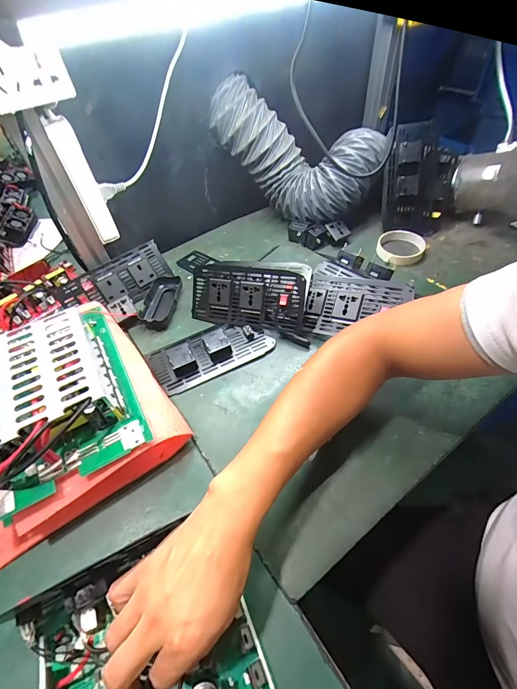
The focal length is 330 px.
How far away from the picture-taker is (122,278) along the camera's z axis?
22.62 inches

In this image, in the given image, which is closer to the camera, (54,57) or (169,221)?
(54,57)

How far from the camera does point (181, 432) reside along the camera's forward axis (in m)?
0.394

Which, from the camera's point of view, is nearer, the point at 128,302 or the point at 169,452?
the point at 169,452

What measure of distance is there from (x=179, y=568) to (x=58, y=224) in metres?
0.501

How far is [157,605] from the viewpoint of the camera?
235 millimetres

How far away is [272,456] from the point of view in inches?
11.30

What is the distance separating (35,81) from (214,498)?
18.48 inches

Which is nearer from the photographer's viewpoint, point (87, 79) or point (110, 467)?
point (110, 467)

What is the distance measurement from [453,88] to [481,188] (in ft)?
6.124

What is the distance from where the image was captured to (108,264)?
565 mm

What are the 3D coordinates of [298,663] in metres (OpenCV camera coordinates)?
(0.035, 0.278, 0.284)

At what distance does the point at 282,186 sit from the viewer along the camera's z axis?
63.6cm

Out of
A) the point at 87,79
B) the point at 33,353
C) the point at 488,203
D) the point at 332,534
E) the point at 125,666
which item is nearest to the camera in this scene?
the point at 125,666

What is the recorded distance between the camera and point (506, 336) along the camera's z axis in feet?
0.821

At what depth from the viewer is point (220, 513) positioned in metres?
0.265

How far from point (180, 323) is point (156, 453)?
0.725ft

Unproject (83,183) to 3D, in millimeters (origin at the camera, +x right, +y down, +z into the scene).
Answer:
(-255, -234, 474)

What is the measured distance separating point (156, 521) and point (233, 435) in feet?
0.415

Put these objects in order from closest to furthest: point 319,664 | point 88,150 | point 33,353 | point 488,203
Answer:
point 319,664
point 33,353
point 88,150
point 488,203

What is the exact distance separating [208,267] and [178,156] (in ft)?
0.798

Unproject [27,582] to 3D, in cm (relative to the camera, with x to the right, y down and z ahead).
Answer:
(-23.3, 24.0, 32.9)

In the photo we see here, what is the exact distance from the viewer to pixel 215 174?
2.116 feet
